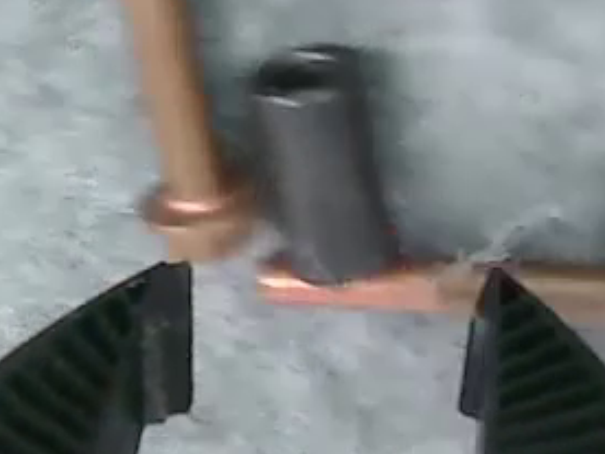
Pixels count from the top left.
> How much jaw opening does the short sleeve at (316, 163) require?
0.7 inches or so.
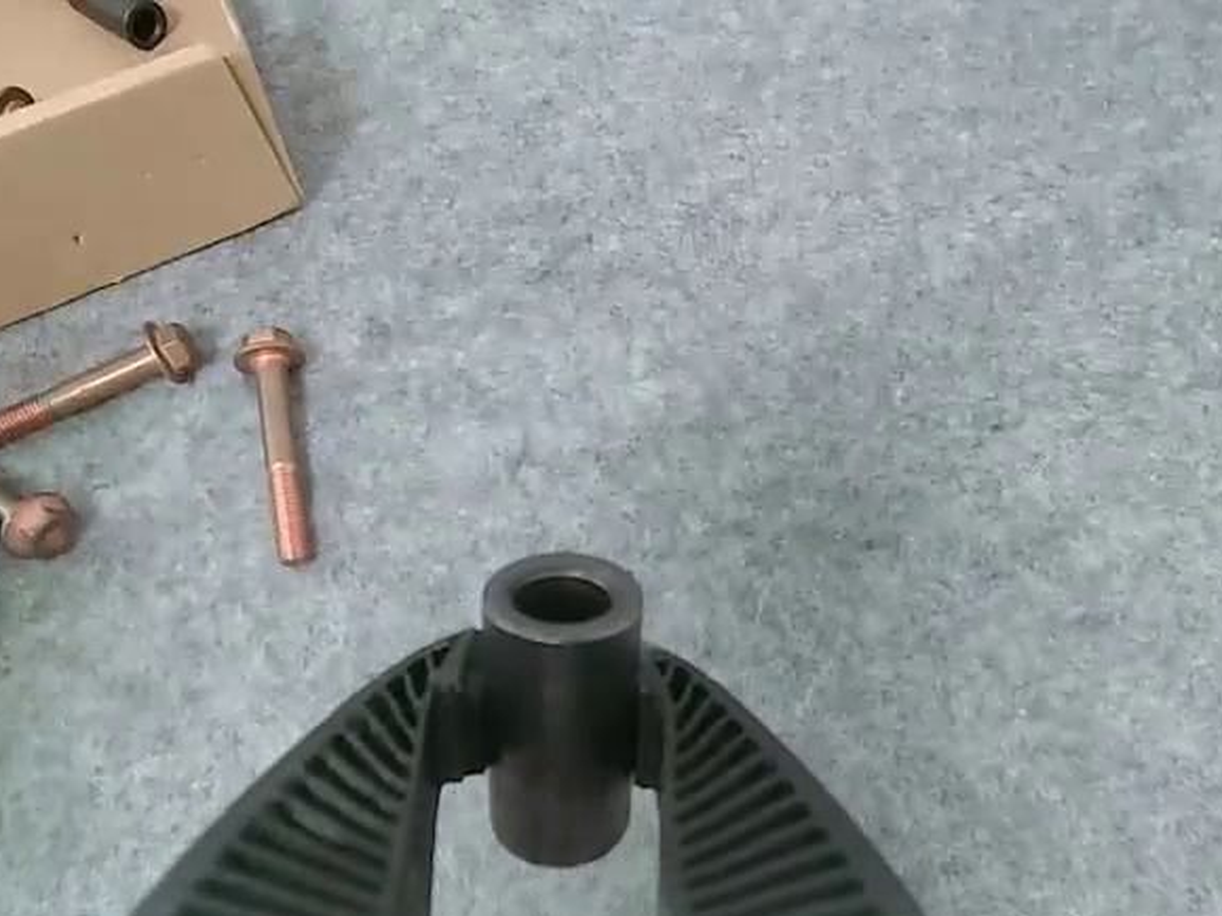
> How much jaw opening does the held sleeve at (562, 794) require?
0.8 inches or so.
